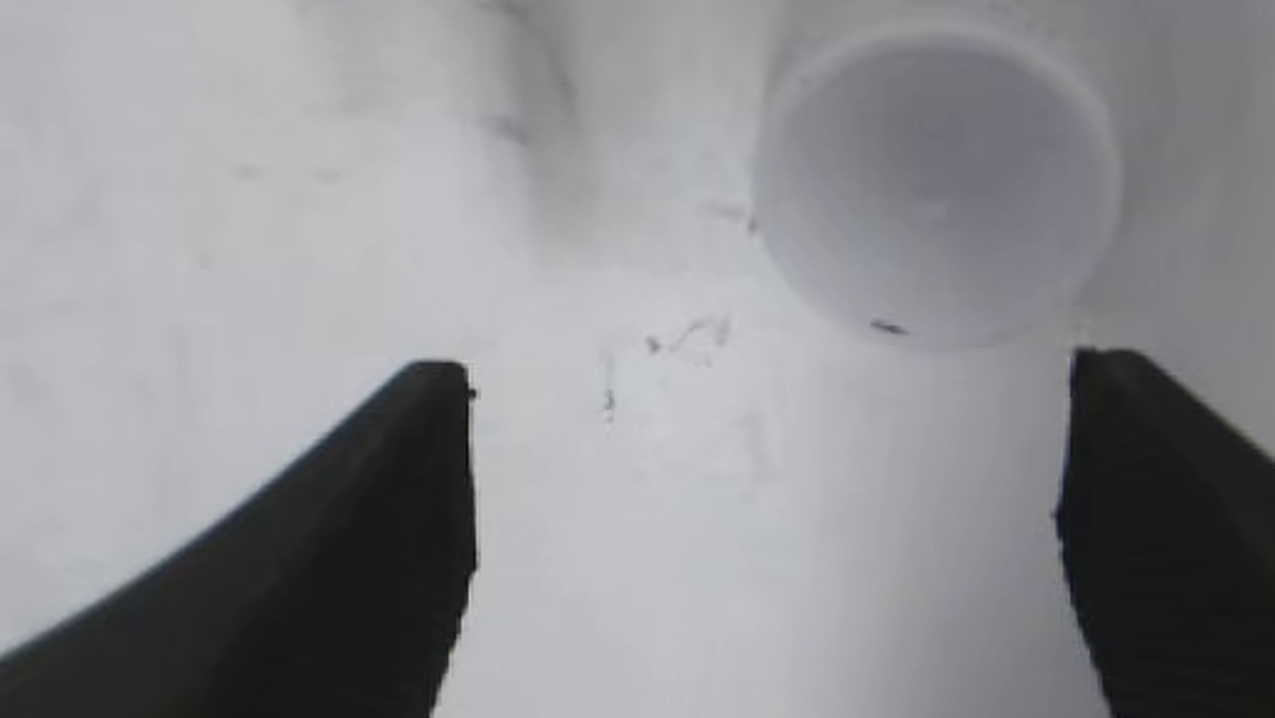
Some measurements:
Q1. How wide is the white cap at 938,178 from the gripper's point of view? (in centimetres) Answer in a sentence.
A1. A gripper closing on the white cap at 938,178 needs an opening of about 3.8 centimetres.

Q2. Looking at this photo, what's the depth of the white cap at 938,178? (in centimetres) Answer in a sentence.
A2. Measured from the camera, the white cap at 938,178 is 12.8 centimetres away.

